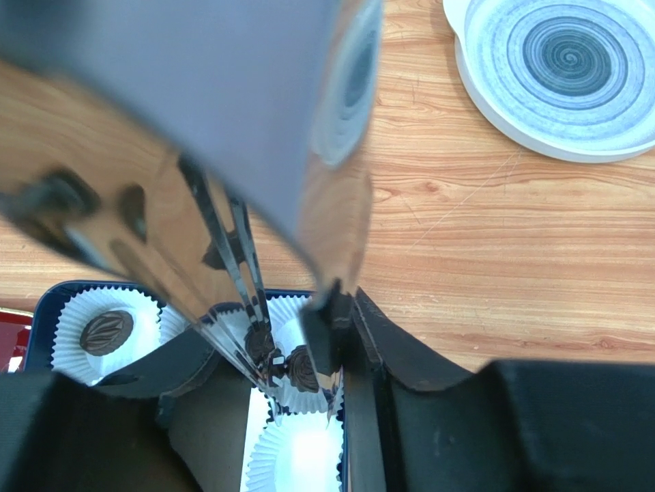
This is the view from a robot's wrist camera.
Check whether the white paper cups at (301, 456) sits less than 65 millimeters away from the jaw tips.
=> nope
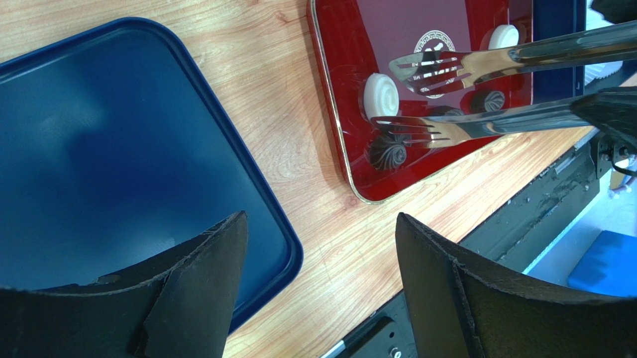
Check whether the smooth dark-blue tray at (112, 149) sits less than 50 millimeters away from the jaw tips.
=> nope
